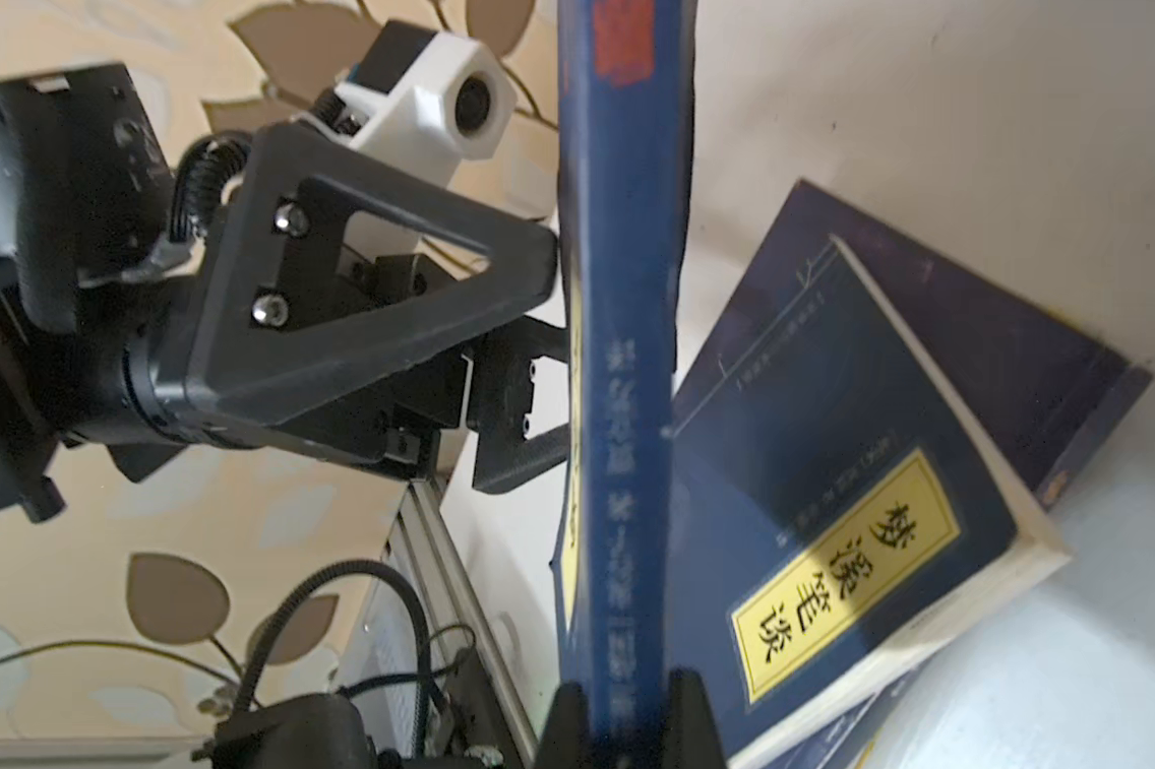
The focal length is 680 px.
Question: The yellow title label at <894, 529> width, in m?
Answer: roughly 0.025 meters

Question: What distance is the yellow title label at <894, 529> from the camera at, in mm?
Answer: 199 millimeters, roughly.

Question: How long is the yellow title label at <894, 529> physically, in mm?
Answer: I make the yellow title label at <894, 529> about 85 millimeters.

